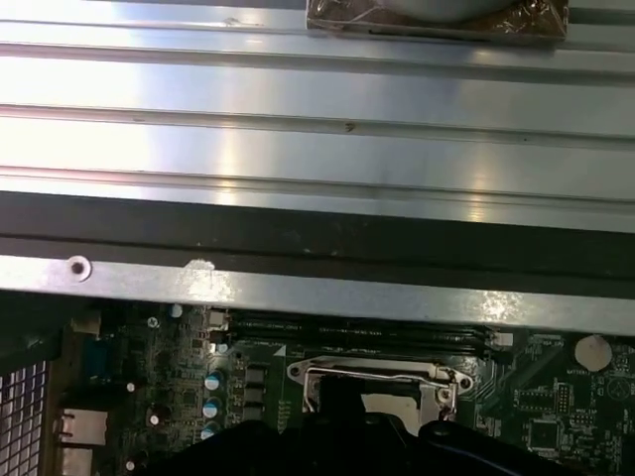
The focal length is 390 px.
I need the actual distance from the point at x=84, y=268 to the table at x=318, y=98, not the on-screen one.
Around 20.5cm.
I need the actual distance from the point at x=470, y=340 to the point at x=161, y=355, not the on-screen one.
Around 17.5cm.
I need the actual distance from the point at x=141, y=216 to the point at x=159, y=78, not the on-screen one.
Around 21.2cm.
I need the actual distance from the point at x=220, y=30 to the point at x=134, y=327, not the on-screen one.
Around 19.2cm.
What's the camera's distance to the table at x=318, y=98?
Roughly 24.9cm.
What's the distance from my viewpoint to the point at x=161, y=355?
Estimated at 22.4cm.
